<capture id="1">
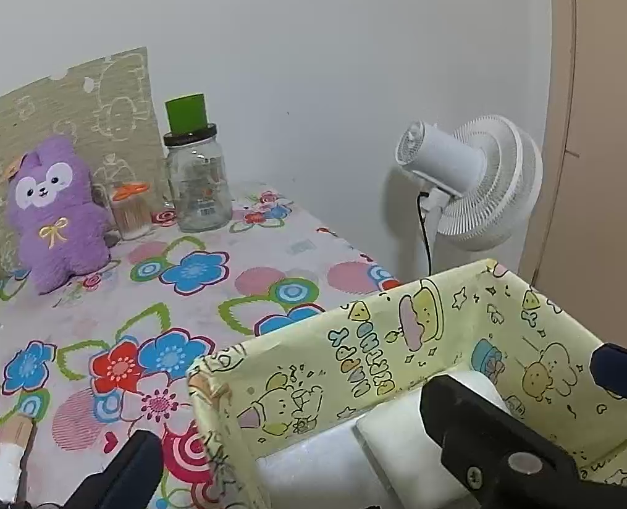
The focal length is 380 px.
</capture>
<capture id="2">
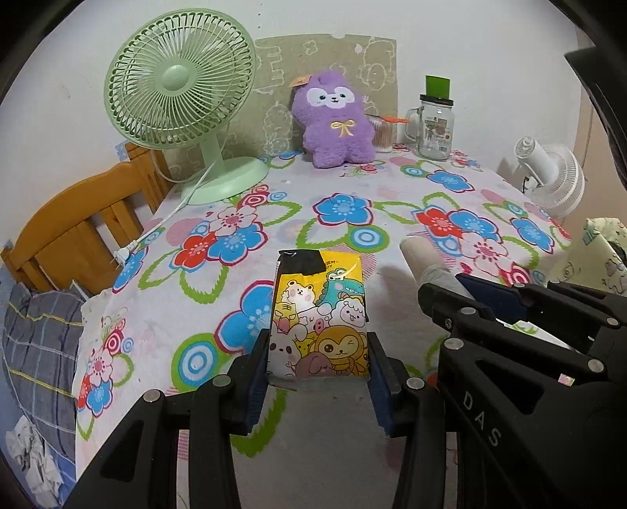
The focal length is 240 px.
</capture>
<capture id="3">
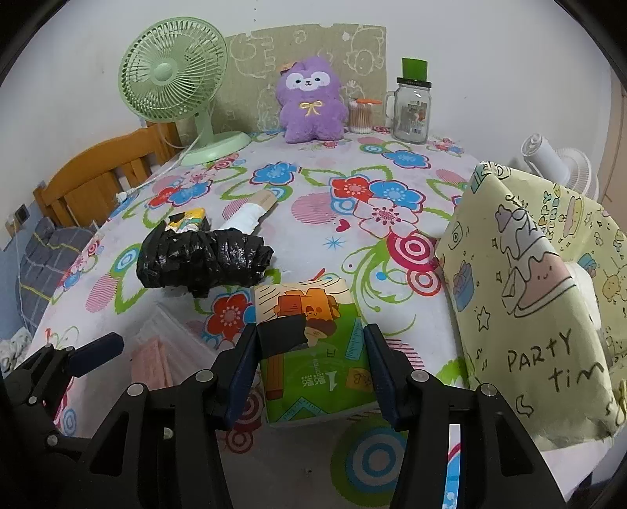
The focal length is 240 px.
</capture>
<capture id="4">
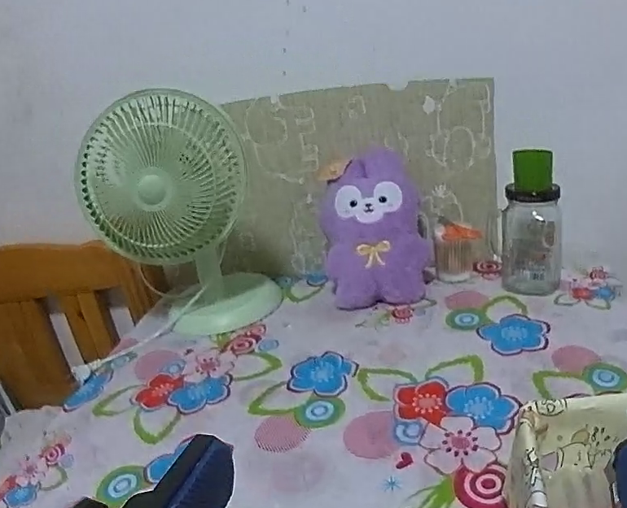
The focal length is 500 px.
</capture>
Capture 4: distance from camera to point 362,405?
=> Around 460 mm.
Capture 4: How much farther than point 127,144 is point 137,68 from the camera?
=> Just about 197 mm.
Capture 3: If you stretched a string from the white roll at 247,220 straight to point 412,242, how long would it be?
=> roughly 160 mm
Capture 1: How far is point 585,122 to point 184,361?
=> Best guess: 1130 mm.
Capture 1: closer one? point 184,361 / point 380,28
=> The closer one is point 184,361.
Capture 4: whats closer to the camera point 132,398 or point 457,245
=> Closer: point 132,398
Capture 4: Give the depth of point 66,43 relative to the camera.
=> Somewhere near 750 mm.
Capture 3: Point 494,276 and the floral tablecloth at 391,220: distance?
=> Estimated: 148 mm.
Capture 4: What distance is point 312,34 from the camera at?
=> Depth: 693 mm.
